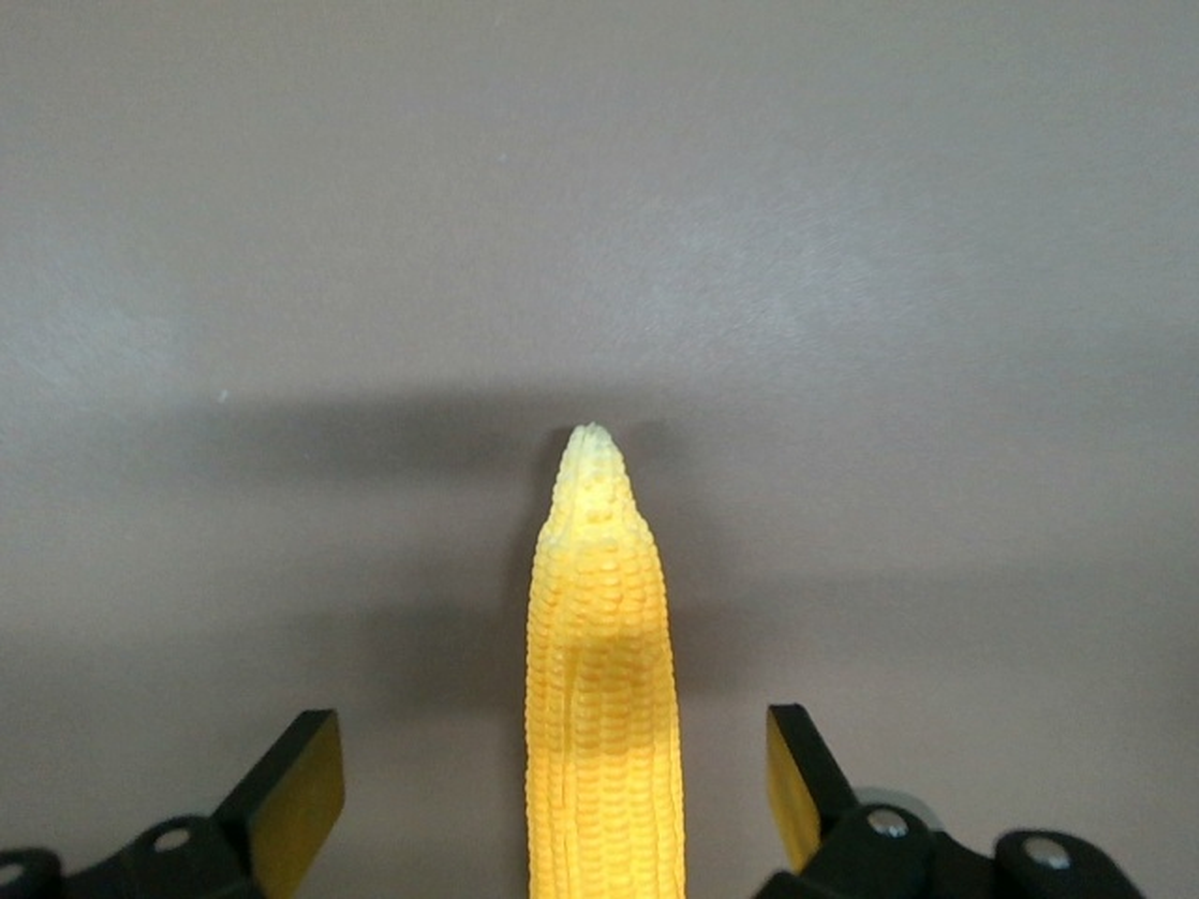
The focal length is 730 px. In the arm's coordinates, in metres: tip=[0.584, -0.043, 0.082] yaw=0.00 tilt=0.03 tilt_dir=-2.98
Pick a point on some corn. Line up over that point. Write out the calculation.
Corn: pixel (602, 703)
Going straight down, the gripper lands at: (568, 649)
Offset right in the image ≈ 0.009 m
Offset up in the image ≈ -0.015 m
Image right, in the arm's axes = (cos(yaw), sin(yaw)) = (cos(0.00), sin(0.00)) = (1.000, 0.000)
Image up, in the arm's axes = (-sin(yaw), cos(yaw)) = (0.000, 1.000)
Move = offset right × image right + offset up × image up = 0.009 × (1.000, 0.000) + (-0.015) × (0.000, 1.000) = (0.009, -0.015) m
Goal = tip + move = (0.584, -0.043) + (0.009, -0.015) = (0.593, -0.058) m
Distance to move = √(0.009² + (-0.015)²) = 0.017 m
Lined up before moving (within 0.02 m)? 0.017 < 0.02, so yes
